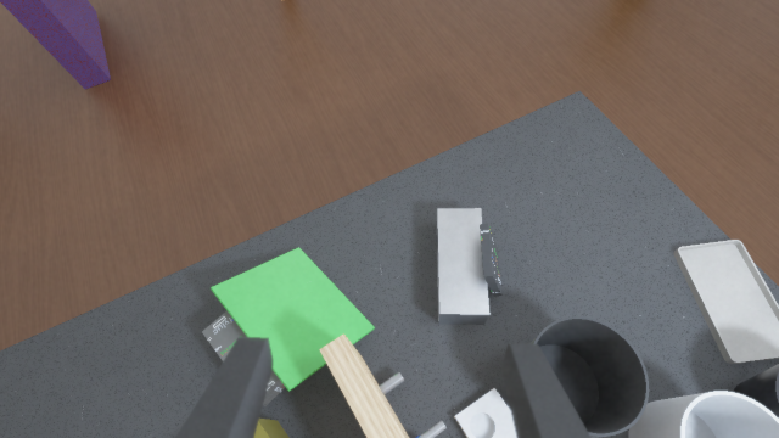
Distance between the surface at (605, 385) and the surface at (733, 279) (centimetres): 21.6 cm
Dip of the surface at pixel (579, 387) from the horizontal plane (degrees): 0 deg
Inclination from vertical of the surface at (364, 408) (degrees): 90 deg
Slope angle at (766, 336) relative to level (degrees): 0 deg
